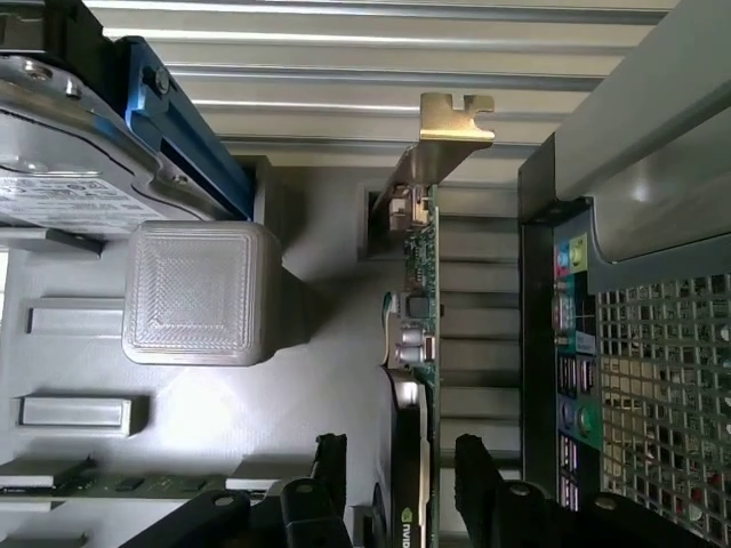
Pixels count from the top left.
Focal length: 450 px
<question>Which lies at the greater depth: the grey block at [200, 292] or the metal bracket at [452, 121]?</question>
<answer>the metal bracket</answer>
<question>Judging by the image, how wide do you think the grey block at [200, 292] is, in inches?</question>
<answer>roughly 1.2 in</answer>
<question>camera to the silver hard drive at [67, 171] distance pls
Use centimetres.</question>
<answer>roughly 12.6 cm</answer>
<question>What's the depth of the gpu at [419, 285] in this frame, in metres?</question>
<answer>roughly 0.164 m</answer>
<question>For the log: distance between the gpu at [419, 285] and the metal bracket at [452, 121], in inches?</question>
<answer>roughly 2.7 in</answer>
